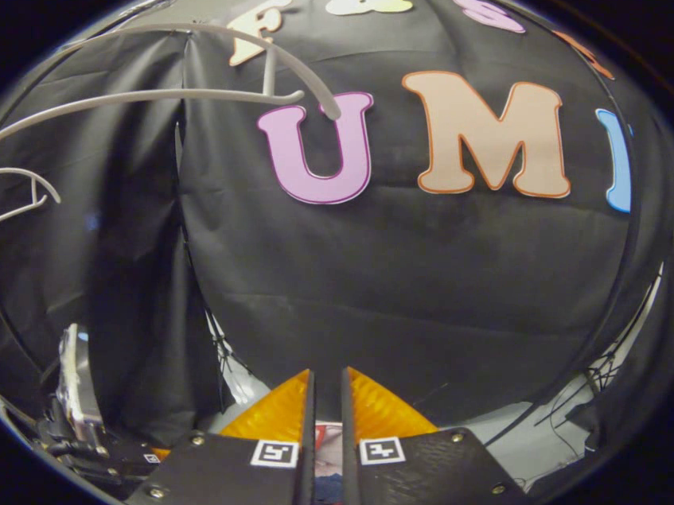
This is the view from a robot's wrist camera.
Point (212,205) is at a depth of 0.68 m.
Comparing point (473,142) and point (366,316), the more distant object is point (366,316).
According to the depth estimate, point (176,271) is 0.70 m from the camera.
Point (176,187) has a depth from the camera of 0.67 m.
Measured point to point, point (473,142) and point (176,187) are 0.82 m apart.
